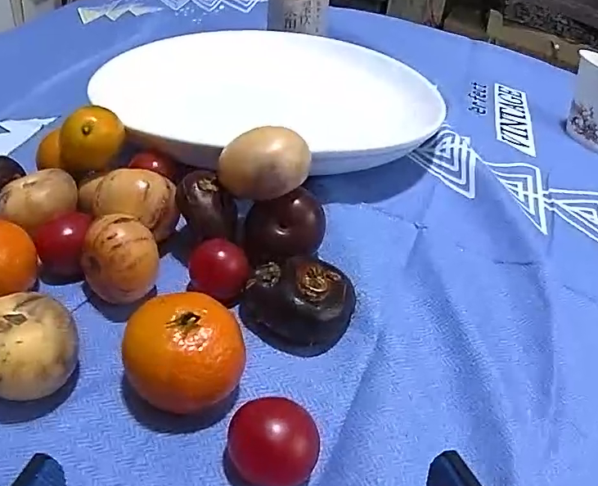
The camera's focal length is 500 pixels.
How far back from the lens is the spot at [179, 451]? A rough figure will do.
The camera is separated from the spot at [179, 451] by 7 inches.

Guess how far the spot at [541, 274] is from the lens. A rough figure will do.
The distance between the camera and the spot at [541, 274] comes out to 10 inches.

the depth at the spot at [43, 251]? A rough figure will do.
The depth of the spot at [43, 251] is 9 inches.

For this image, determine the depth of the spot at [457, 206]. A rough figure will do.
In camera coordinates, the spot at [457, 206] has a depth of 12 inches.

